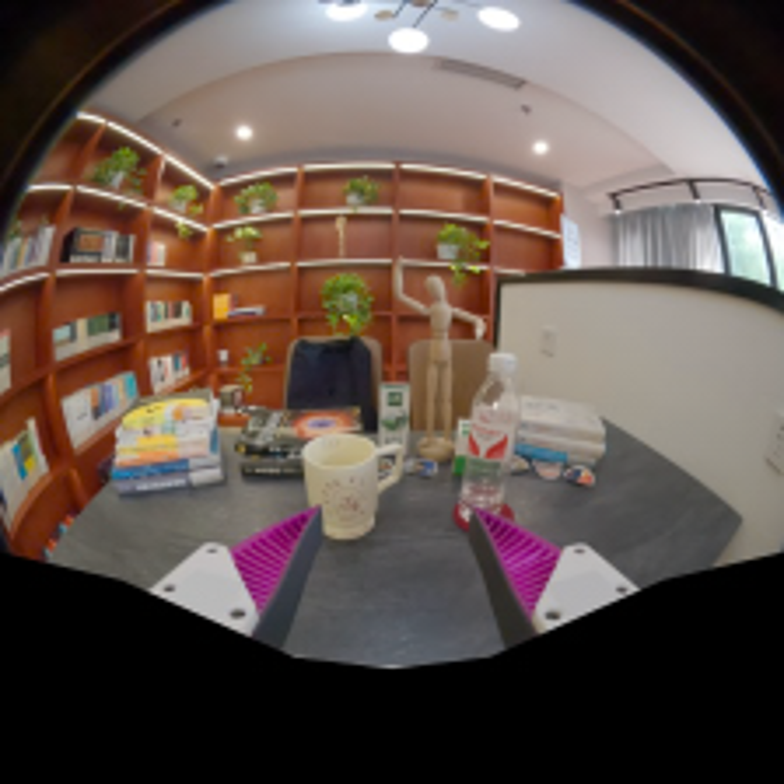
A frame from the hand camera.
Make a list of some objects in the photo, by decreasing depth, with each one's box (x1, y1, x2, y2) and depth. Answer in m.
- green potted plant: [234, 343, 273, 396], 2.435 m
- green potted plant: [322, 273, 374, 336], 2.267 m
- green potted plant: [438, 224, 490, 287], 2.186 m
- wooden bookshelf: [0, 116, 564, 560], 2.144 m
- green potted plant: [228, 224, 262, 266], 2.066 m
- green potted plant: [343, 175, 378, 210], 2.042 m
- green potted plant: [234, 182, 276, 214], 1.939 m
- chair: [406, 340, 494, 430], 1.221 m
- chair: [284, 336, 382, 430], 1.121 m
- wooden mannequin: [392, 262, 486, 462], 0.539 m
- green white box: [378, 382, 410, 455], 0.535 m
- book: [518, 396, 606, 444], 0.528 m
- red coaster: [452, 500, 514, 532], 0.390 m
- clear plastic bottle: [458, 354, 518, 518], 0.324 m
- white mug: [301, 434, 402, 539], 0.316 m

